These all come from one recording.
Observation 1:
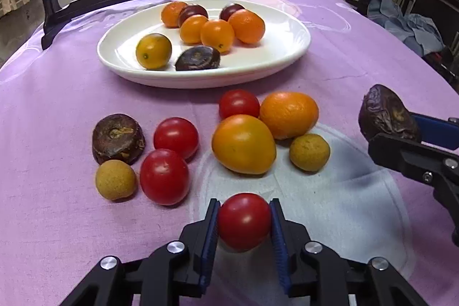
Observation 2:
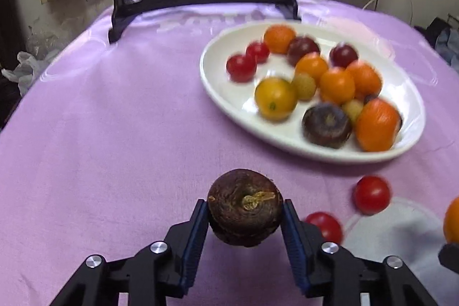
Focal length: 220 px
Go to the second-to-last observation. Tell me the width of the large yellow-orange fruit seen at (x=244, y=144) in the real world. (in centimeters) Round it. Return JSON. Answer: {"result_cm": 4}
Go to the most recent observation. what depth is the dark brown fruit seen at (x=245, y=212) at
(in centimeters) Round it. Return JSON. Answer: {"result_cm": 11}
